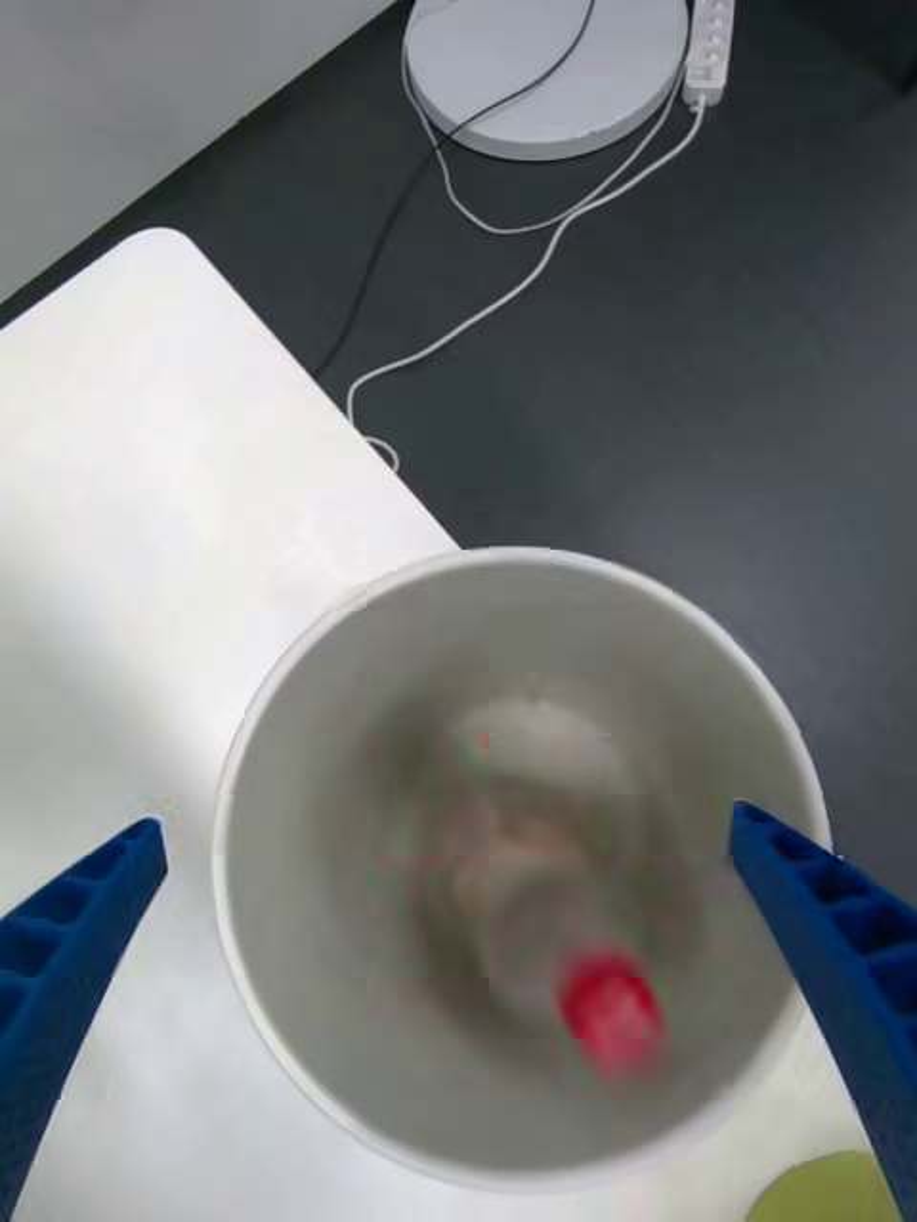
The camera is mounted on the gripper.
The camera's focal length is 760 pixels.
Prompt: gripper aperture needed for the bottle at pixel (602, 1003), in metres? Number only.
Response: 0.079

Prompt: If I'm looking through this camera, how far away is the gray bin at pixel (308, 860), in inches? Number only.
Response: 12.8

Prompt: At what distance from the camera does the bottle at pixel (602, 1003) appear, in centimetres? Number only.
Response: 30.3

